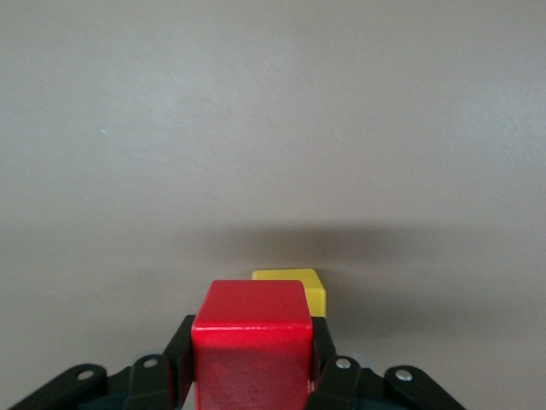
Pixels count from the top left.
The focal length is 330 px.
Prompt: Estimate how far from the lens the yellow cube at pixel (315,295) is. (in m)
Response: Estimated at 0.226 metres.

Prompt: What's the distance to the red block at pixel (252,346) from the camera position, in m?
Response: The depth is 0.132 metres.

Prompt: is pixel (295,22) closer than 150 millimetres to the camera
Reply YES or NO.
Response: NO.

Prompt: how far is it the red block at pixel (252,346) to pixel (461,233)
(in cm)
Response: It comes to 21.7 centimetres.

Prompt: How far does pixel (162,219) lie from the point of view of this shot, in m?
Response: Looks like 0.263 metres.

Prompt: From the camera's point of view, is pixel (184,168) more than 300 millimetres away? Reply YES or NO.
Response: NO.

